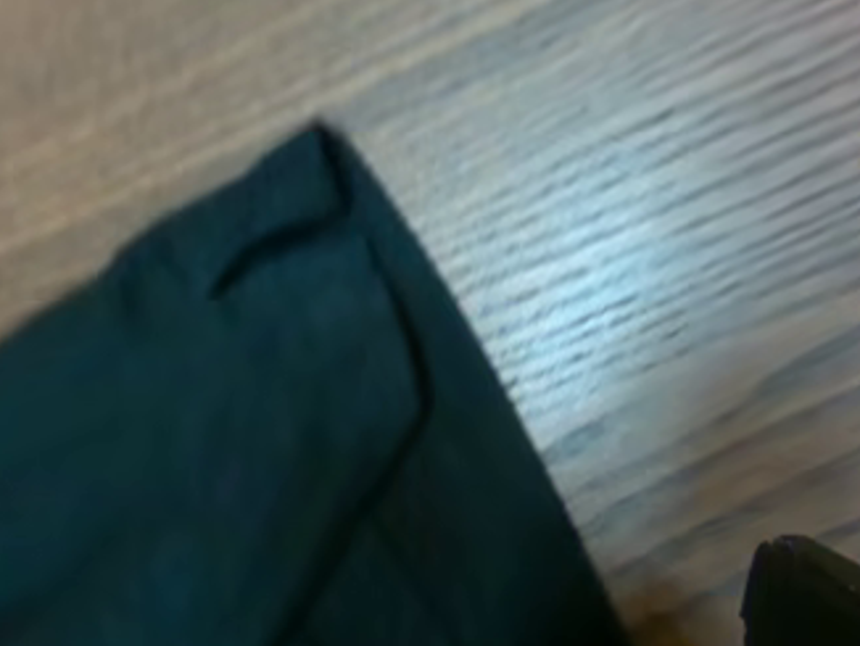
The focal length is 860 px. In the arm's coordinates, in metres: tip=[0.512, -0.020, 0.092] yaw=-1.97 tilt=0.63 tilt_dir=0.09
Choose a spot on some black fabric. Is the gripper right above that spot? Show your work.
Black fabric: pixel (220, 483)
Going straight down, the gripper lands at: (487, 477)
Offset right in the picture ≈ -0.063 m
Offset up in the picture ≈ -0.004 m
Picture right, in the arm's axes = (cos(yaw), sin(yaw)) = (cos(-1.97), sin(-1.97)) = (-0.389, -0.921)
Picture up, in the arm's axes = (-sin(yaw), cos(yaw)) = (0.921, -0.389)
Move = offset right × picture right + offset up × picture up = -0.063 × (-0.389, -0.921) + (-0.004) × (0.921, -0.389) = (0.021, 0.060) m
New position = tip + move = (0.512, -0.020) + (0.021, 0.060) = (0.533, 0.040) m
Distance to move = √(0.021² + 0.060²) = 0.064 m
Lined up (within 0.02 m)? 0.064 ≥ 0.02, so no
